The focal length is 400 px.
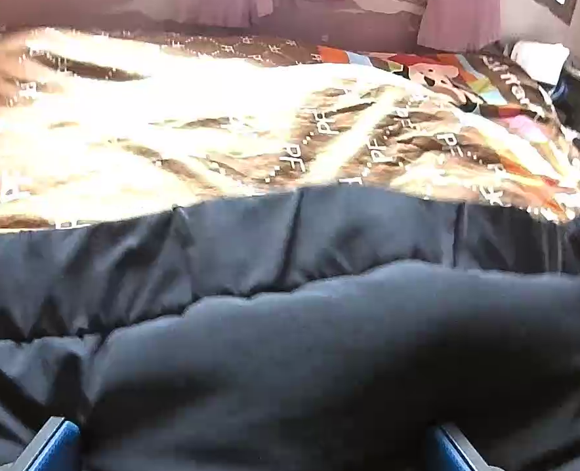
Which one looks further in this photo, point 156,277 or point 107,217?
point 107,217

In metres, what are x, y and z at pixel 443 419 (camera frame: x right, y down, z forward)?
(0.047, 0.052, 0.106)

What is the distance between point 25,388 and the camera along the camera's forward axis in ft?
0.347

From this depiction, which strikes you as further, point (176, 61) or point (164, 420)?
point (176, 61)

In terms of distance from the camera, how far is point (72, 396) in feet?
0.357

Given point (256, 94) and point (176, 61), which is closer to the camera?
point (256, 94)

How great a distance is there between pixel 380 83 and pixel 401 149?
129 mm

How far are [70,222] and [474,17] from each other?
4.629 ft

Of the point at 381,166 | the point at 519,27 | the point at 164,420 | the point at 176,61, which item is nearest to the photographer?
the point at 164,420

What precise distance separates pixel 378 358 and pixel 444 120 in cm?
46.5

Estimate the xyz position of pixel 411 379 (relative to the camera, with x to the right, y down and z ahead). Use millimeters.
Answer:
(35, 39, 106)

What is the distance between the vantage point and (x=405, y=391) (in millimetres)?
105

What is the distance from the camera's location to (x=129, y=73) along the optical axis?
572mm

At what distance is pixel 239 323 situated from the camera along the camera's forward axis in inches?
4.54

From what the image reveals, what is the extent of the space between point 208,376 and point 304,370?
2.7 cm

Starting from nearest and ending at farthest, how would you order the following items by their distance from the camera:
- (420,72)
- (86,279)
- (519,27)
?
(86,279)
(420,72)
(519,27)

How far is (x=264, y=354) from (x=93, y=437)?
2.33 inches

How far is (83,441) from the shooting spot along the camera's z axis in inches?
3.96

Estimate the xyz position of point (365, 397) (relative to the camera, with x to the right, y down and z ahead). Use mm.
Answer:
(22, 43, 104)

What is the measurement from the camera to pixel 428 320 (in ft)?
0.362

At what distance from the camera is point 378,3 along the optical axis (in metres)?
1.090

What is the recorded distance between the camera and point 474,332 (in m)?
0.109
